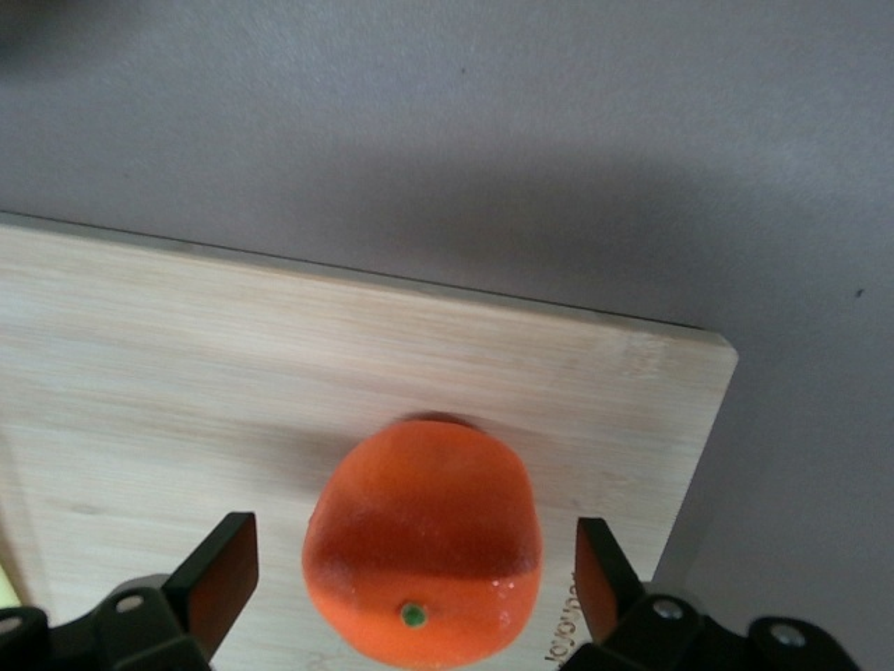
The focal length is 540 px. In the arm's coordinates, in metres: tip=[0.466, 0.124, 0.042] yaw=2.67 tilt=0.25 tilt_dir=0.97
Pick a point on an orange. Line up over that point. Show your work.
Orange: at (421, 537)
Going straight down, the gripper lands at: (417, 546)
Error right in the image ≈ 0.003 m
Error up in the image ≈ 0.016 m
Image right, in the arm's axes = (cos(yaw), sin(yaw)) = (cos(2.67), sin(2.67)) = (-0.891, 0.454)
Image up, in the arm's axes = (-sin(yaw), cos(yaw)) = (-0.454, -0.891)
Move = error right * image right + error up * image up = 0.003 * (-0.891, 0.454) + 0.016 * (-0.454, -0.891) = (-0.010, -0.013) m
Target = tip + move = (0.466, 0.124) + (-0.010, -0.013) = (0.456, 0.111) m
Distance to move = sqrt((-0.010)^2 + (-0.013)^2) = 0.016 m
Lined up before moving (within 0.02 m)? 0.016 < 0.02, so yes
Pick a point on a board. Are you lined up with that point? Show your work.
Board: at (211, 364)
Going straight down, the gripper lands at: (417, 546)
Error right in the image ≈ -0.072 m
Error up in the image ≈ 0.046 m
Image right, in the arm's axes = (cos(yaw), sin(yaw)) = (cos(2.67), sin(2.67)) = (-0.891, 0.454)
Image up, in the arm's axes = (-sin(yaw), cos(yaw)) = (-0.454, -0.891)
Move = error right * image right + error up * image up = -0.072 * (-0.891, 0.454) + 0.046 * (-0.454, -0.891) = (0.043, -0.074) m
Target = tip + move = (0.466, 0.124) + (0.043, -0.074) = (0.509, 0.050) m
Distance to move = sqrt(0.043^2 + (-0.074)^2) = 0.086 m
Lined up (within 0.02 m)? 0.086 >= 0.02, so no
